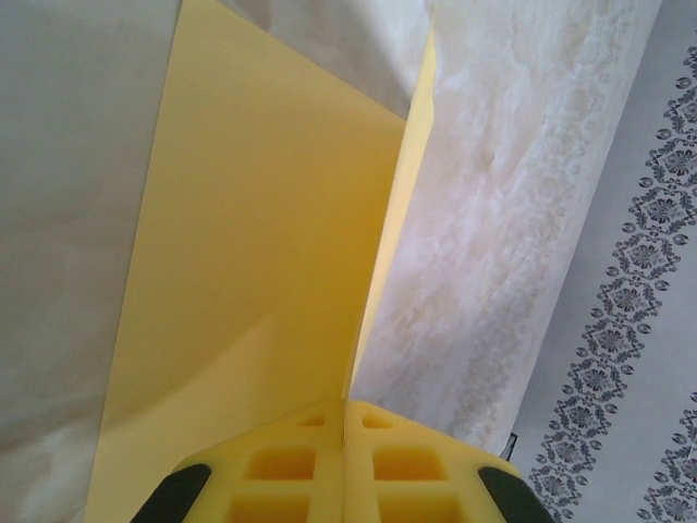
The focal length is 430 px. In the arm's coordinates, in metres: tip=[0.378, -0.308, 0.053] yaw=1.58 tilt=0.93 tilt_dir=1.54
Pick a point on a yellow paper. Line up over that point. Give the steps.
Yellow paper: at (274, 158)
Going straight down, the gripper lands at: (238, 358)
Offset right in the image ≈ 0.017 m
Offset up in the image ≈ 0.049 m
Image right, in the arm's axes = (cos(yaw), sin(yaw)) = (cos(1.58), sin(1.58)) = (-0.009, 1.000)
Image up, in the arm's axes = (-sin(yaw), cos(yaw)) = (-1.000, -0.009)
Move = offset right × image right + offset up × image up = 0.017 × (-0.009, 1.000) + 0.049 × (-1.000, -0.009) = (-0.049, 0.017) m
Target = tip + move = (0.378, -0.308) + (-0.049, 0.017) = (0.329, -0.291) m
Distance to move = √((-0.049)² + 0.017²) = 0.052 m
Lined up to begin with (within 0.02 m)? 0.052 ≥ 0.02, so no
